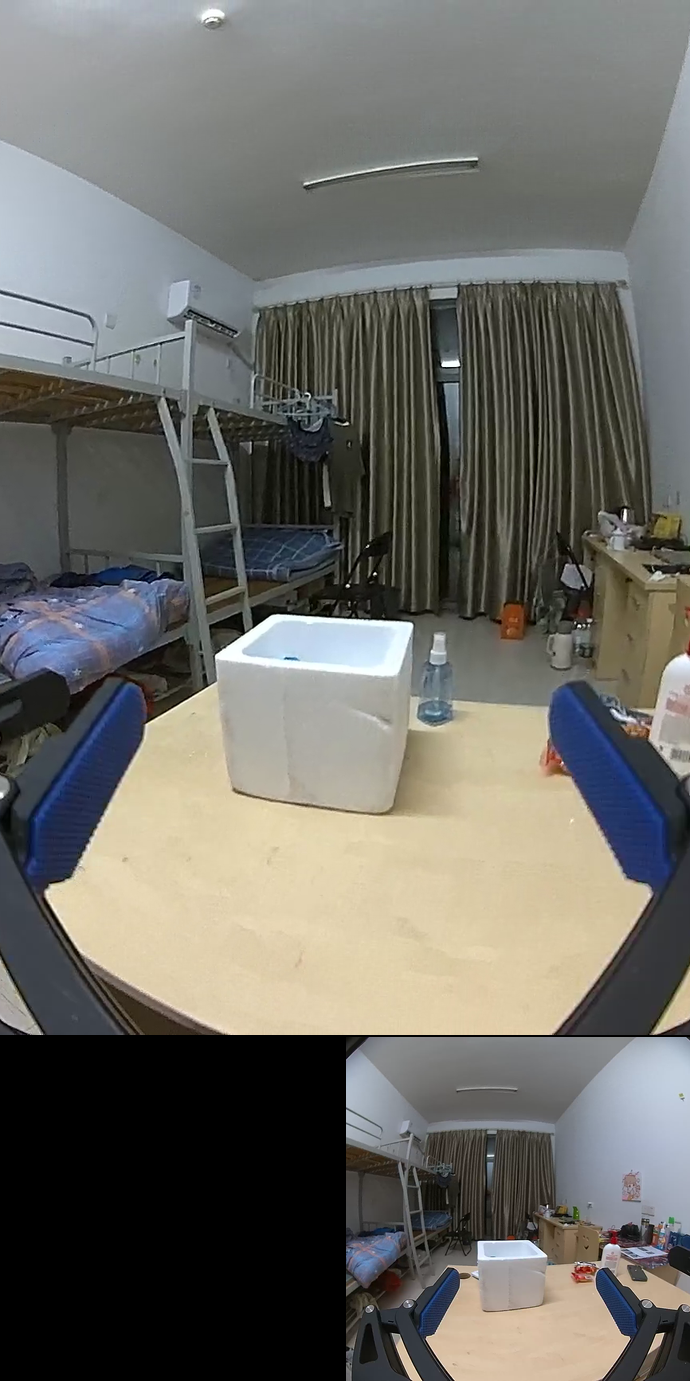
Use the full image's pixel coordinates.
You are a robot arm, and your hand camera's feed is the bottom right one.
camera distance the black phone at <636, 1272> minus the point at <579, 1346> (m): 0.30
the black phone at <636, 1272> to the desk at <553, 1327> straight line (m): 0.50
the white foam box at <511, 1275> distance from viewpoint (m): 0.38
the point at <433, 1223> depth value (m): 2.86
the point at <476, 1194> range from camera (m): 3.74
the point at <429, 1186> camera distance (m): 3.60
